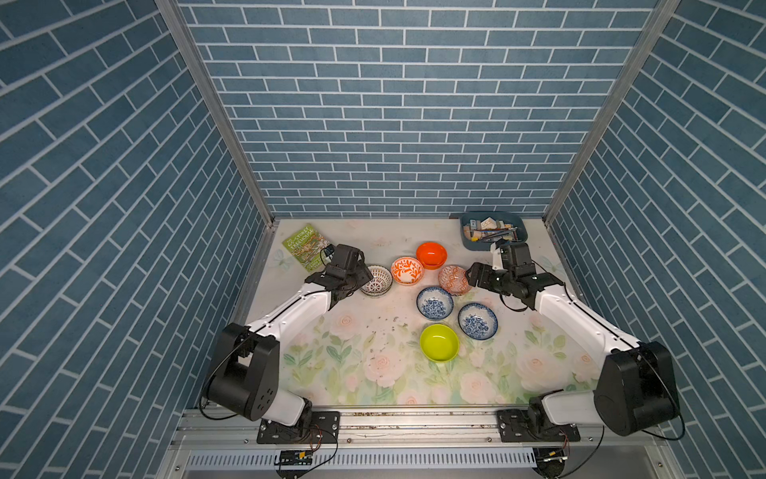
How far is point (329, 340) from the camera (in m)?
0.901
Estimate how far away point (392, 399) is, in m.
0.798
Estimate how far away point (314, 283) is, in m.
0.624
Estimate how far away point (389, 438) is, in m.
0.742
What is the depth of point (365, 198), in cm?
119.0
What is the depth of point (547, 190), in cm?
117.1
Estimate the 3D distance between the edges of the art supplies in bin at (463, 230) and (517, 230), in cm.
21.8
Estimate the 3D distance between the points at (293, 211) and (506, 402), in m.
1.038
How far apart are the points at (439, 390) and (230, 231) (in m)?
0.831
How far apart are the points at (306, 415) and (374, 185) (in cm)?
79.2
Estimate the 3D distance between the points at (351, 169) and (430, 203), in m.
0.349
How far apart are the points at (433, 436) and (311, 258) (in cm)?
67.6
